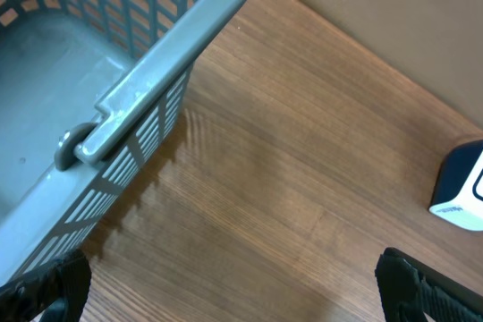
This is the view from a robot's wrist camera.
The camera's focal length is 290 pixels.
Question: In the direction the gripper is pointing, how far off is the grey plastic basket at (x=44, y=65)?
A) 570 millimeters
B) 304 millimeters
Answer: B

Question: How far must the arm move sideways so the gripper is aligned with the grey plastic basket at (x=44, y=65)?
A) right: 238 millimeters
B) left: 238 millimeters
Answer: B

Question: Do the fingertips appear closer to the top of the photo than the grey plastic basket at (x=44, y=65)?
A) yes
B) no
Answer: B

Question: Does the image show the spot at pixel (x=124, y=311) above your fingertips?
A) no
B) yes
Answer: A

